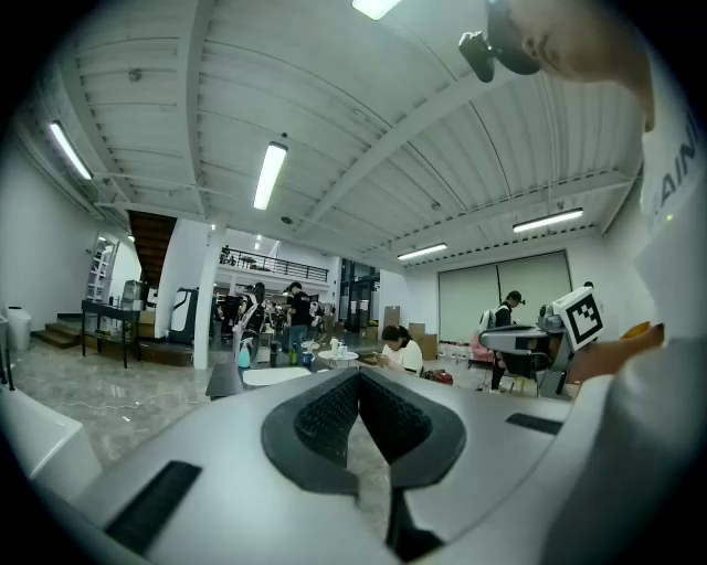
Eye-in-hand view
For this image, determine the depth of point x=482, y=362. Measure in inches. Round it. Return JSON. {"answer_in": 130}
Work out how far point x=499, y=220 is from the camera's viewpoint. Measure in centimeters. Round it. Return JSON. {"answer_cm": 232}
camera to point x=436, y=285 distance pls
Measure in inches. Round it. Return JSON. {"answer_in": 183}
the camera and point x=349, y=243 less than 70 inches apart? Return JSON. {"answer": false}
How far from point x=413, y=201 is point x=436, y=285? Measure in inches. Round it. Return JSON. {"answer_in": 122}
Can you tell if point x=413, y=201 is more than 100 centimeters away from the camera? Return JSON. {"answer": true}
